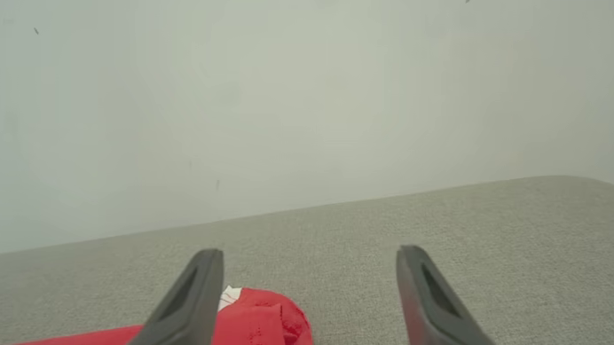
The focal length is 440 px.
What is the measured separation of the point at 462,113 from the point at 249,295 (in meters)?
0.49

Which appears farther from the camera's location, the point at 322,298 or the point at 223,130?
the point at 223,130

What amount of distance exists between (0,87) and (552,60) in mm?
795

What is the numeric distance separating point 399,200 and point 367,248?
127mm

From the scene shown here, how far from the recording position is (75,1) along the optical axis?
0.64 meters

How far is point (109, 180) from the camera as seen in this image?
701 millimetres

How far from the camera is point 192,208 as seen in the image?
0.71 meters

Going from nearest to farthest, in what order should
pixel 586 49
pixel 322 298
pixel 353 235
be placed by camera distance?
pixel 322 298
pixel 353 235
pixel 586 49

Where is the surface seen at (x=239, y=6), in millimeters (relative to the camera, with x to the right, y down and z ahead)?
(-90, -219, 636)

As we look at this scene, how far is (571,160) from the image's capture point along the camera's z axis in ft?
2.25

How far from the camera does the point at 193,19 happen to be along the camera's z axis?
641 millimetres

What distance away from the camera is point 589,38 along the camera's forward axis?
2.090ft

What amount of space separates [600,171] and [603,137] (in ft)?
0.18

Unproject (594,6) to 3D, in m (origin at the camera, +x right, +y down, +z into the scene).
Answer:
(0.397, -0.229, 0.626)

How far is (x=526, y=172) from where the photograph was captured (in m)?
0.69

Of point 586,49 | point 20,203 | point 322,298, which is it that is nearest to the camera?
point 322,298

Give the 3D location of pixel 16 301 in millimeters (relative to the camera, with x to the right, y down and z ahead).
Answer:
(-263, 116, 386)

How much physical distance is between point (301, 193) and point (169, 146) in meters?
0.21

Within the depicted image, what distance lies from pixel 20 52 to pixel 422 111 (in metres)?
0.58

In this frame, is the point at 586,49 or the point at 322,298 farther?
the point at 586,49

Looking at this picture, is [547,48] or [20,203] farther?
[20,203]

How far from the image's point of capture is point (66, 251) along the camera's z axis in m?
0.49

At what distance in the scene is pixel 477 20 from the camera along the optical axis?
635 millimetres
